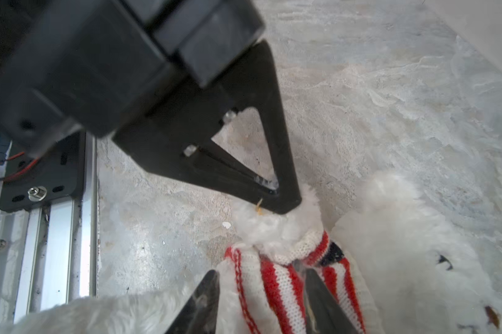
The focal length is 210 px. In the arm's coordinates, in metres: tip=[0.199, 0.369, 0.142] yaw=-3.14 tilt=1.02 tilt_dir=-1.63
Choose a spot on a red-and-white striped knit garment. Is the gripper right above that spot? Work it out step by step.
Red-and-white striped knit garment: pixel (282, 283)
Spot straight below the gripper: (250, 285)
Error right in the image ≈ 0.018 m
Error up in the image ≈ 0.000 m
Image right, in the arm's axes = (cos(yaw), sin(yaw)) = (cos(-3.14), sin(-3.14)) = (-1.000, -0.002)
Image up, in the arm's axes = (-sin(yaw), cos(yaw)) = (0.002, -1.000)
Move = error right * image right + error up * image up = 0.018 * (-1.000, -0.002) + 0.000 * (0.002, -1.000) = (-0.018, 0.000) m
Target = tip + move = (0.199, 0.369) + (-0.018, 0.000) = (0.181, 0.369) m
Distance to move = sqrt((-0.018)^2 + 0.000^2) = 0.018 m
Lined up (within 0.02 m)? 0.018 < 0.02, so yes
